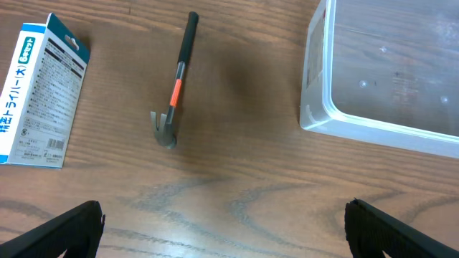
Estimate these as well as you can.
What planar nudge makes the fingers point straight at the box @ (41, 88)?
[a] 18.2 cm left, 1.0 cm up [b] 18.2 cm right, 1.0 cm up
[a]
By how much should the gripper move forward to bring its tips level with the box @ (41, 88)?
[a] 14.5 cm [b] 7.4 cm
[a]
